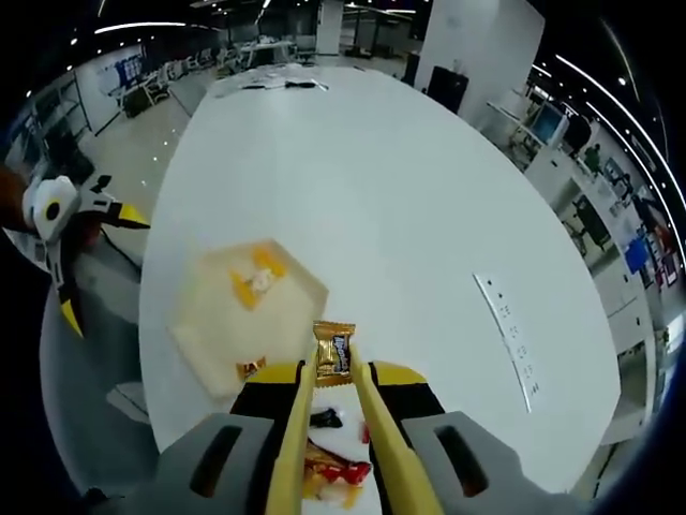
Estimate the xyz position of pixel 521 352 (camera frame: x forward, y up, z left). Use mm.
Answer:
(284, -162, -327)

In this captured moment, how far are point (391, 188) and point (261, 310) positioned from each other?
349 millimetres

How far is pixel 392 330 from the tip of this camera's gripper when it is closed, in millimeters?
185

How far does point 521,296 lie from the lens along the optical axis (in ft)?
1.128

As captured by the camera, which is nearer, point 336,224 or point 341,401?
point 341,401

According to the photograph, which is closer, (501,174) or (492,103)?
(501,174)

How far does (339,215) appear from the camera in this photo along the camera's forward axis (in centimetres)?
39.5

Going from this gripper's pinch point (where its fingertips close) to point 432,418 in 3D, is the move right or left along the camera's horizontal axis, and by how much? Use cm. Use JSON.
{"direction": "right", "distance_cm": 1.8}

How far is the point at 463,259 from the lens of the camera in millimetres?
374

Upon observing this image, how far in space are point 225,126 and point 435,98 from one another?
7.961ft

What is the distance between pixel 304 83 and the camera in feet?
2.667

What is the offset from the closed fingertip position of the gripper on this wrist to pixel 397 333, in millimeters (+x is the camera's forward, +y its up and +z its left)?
(168, -43, -69)

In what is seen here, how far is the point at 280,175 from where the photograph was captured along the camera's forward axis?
0.441 m

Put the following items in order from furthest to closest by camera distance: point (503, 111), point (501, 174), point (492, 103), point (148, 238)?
point (492, 103), point (503, 111), point (501, 174), point (148, 238)

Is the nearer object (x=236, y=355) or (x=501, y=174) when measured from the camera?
(x=236, y=355)

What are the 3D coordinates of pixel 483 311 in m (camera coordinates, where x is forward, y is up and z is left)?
(0.322, -0.084, -0.246)

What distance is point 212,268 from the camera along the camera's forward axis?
303 mm

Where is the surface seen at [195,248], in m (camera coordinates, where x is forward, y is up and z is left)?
(0.332, 0.024, 0.245)

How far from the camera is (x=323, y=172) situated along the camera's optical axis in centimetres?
45.5

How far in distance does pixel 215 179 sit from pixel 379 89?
0.965 meters

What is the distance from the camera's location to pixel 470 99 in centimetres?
172.4

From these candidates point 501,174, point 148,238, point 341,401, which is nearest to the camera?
point 341,401

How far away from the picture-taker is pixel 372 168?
0.480 meters

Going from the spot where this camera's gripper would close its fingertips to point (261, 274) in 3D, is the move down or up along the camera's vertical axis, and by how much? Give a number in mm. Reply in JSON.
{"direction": "up", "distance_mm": 39}

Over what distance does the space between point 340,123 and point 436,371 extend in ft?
2.207

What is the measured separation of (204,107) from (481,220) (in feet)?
3.606

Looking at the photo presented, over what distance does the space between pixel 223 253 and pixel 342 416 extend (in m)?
0.276
